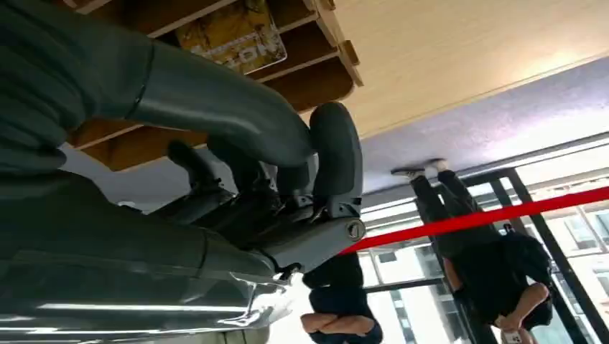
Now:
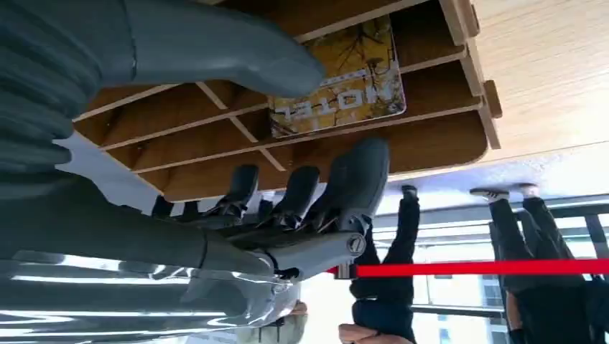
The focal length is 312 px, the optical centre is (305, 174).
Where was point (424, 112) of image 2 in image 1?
[302, 61]
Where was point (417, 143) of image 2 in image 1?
[307, 91]
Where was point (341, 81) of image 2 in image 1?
[239, 43]
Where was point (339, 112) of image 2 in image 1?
[242, 64]
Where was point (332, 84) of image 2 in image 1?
[233, 46]
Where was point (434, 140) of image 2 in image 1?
[317, 87]
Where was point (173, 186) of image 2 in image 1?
[115, 158]
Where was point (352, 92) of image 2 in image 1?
[249, 49]
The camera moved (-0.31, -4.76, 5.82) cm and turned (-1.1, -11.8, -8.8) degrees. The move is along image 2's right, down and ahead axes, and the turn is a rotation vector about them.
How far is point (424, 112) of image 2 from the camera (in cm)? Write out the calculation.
Match in image 1: (302, 61)
Lens distortion: small
Corrected for the turn = (302, 61) rotated by (1.1, 11.8, 8.8) degrees = (386, 57)
Parallax in y = 57 - 112 = -55 px
Pixels from centre = 57 - 174 = -117 px
Depth = (focal length * move down - pixels from centre * move ahead) / parallax = (312 * (-4.76) - (-117) * 5.82) / (-55) = (-1485.12 - (-680.94)) / (-55) = -804.18 / (-55) = 14.6 cm
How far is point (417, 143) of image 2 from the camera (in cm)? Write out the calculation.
Match in image 1: (307, 91)
Lens distortion: small
Corrected for the turn = (307, 91) rotated by (1.1, 11.8, 8.8) degrees = (386, 89)
Parallax in y = 89 - 143 = -54 px
Pixels from centre = 89 - 174 = -85 px
Depth = (focal length * move down - pixels from centre * move ahead) / parallax = (312 * (-4.76) - (-85) * 5.82) / (-54) = (-1485.12 - (-494.7)) / (-54) = -990.42 / (-54) = 18.3 cm
